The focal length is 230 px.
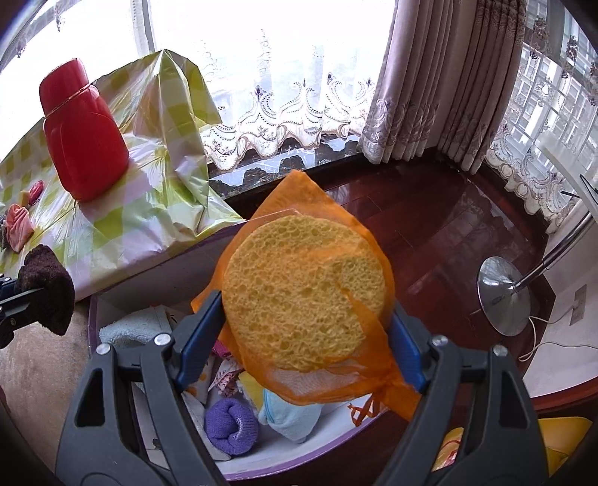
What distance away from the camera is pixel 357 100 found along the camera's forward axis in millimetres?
1019

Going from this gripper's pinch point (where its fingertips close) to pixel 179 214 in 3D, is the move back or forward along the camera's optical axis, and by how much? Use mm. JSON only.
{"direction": "forward", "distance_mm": 96}

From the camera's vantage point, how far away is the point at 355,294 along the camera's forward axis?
0.305 ft

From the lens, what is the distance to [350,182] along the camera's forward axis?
1.184 metres

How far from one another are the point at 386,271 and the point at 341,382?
5.4 cm

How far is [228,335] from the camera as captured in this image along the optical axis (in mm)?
102

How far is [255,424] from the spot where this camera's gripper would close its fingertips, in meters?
0.181

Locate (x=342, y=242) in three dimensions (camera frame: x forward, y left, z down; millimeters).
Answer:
(104, -18, 5)

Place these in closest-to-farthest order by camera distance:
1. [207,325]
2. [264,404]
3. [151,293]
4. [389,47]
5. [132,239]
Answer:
1. [207,325]
2. [264,404]
3. [132,239]
4. [151,293]
5. [389,47]

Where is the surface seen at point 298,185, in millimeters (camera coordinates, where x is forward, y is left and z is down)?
(125, 2, -26)

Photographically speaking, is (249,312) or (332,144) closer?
(249,312)

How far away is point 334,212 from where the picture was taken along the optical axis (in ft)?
0.378

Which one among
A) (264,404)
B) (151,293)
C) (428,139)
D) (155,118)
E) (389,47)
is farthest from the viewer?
(428,139)

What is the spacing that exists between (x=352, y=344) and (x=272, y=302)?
39mm

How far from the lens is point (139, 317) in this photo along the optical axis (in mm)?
209

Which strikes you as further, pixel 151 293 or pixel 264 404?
pixel 151 293

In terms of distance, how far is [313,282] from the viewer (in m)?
0.097

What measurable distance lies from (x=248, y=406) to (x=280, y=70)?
0.967 meters

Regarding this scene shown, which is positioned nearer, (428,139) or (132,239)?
(132,239)

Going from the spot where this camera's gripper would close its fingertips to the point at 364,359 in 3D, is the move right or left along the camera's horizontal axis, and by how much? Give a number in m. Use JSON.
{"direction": "right", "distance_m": 0.025}

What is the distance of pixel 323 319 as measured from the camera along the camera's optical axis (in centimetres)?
9.0

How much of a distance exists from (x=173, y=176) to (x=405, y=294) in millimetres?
852

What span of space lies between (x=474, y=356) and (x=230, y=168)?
3.517 ft

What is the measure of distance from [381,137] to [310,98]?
390 mm

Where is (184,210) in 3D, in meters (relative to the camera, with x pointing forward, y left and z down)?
(0.229, 0.130, -0.024)

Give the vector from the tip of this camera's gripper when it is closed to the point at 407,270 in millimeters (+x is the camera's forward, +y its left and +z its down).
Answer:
(748, -434, 122)

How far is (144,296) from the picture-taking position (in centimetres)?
24.9
